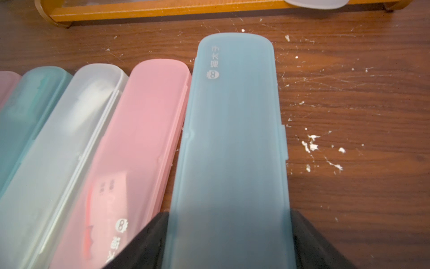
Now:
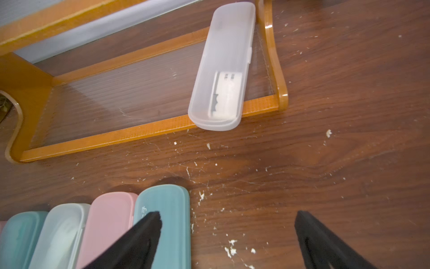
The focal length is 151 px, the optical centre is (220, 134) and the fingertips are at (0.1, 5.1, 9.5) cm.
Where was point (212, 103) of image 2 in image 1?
out of view
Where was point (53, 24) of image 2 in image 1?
out of view
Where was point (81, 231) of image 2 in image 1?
[118, 92]
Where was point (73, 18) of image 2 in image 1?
out of view
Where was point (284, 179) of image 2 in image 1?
[392, 82]
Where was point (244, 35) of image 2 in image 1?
out of view
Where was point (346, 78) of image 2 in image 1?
out of view
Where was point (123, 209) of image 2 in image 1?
[176, 78]
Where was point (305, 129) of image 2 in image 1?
[426, 35]
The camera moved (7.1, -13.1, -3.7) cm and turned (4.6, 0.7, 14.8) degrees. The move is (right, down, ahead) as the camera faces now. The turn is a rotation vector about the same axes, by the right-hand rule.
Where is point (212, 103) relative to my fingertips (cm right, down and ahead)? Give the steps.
Match in image 1: out of view, so can't triangulate
Estimated depth ≈ 21.2 cm
Right of the camera ≈ -1.0 cm
Down from the camera ≈ -4.1 cm
From the fingertips = (right, down, depth) - fingertips = (-1.0, -4.1, 21.2) - (0.1, 5.1, 9.5) = (-1.1, -9.2, 11.7) cm
Would closing now pinch that exact spot? no
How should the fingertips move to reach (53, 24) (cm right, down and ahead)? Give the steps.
Match in image 1: out of view, so can't triangulate
Estimated depth ≈ 13.3 cm
Right of the camera ≈ -14.8 cm
Down from the camera ≈ -9.1 cm
From the fingertips = (right, down, depth) - fingertips = (-14.8, -9.1, 13.3) - (0.1, 5.1, 9.5) = (-14.9, -14.2, 3.8) cm
Would closing now pinch that exact spot? no
